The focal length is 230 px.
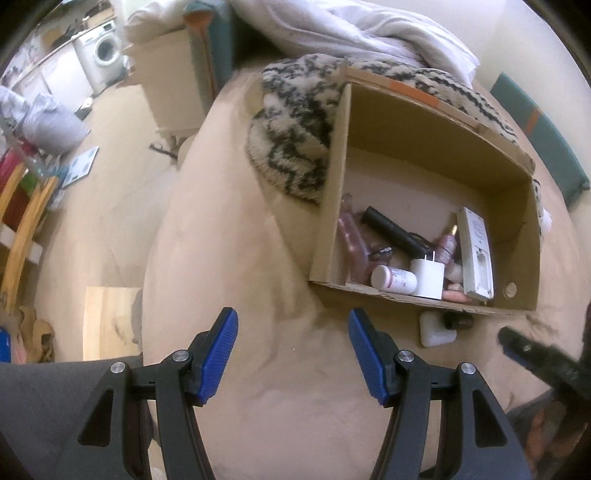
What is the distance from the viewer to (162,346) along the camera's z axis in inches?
7.52

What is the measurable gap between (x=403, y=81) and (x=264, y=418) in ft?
1.78

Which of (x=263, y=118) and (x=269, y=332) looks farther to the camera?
(x=263, y=118)

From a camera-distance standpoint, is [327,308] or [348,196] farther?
[348,196]

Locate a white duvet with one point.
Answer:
(351,33)

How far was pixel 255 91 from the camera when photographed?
36.5 cm

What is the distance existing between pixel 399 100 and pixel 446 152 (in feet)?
0.33

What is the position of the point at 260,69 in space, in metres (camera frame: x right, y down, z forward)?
(-0.079, -0.434, 0.412)

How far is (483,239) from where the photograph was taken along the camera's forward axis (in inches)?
8.80

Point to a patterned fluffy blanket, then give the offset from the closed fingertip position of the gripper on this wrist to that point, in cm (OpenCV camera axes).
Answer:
(291, 136), offset (-0.2, -16.5, 10.5)

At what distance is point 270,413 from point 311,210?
0.734 feet

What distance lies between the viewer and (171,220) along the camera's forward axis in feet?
0.83

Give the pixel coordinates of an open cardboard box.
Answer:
(334, 177)

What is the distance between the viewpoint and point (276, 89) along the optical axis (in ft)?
0.82

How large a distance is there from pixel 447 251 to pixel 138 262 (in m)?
0.89

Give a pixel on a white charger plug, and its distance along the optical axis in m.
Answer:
(427, 277), 0.220 m

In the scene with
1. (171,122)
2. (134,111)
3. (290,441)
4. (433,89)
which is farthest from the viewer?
(134,111)

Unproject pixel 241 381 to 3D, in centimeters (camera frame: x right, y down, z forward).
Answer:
(-4.9, 12.4, 18.7)

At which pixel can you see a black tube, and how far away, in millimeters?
[391, 230], 237 millimeters

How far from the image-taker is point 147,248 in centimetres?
72.4

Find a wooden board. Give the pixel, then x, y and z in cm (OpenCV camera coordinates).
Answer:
(110, 321), at (-52.6, 20.2, 47.7)

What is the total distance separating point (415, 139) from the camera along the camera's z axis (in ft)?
0.71

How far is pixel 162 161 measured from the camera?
878 mm
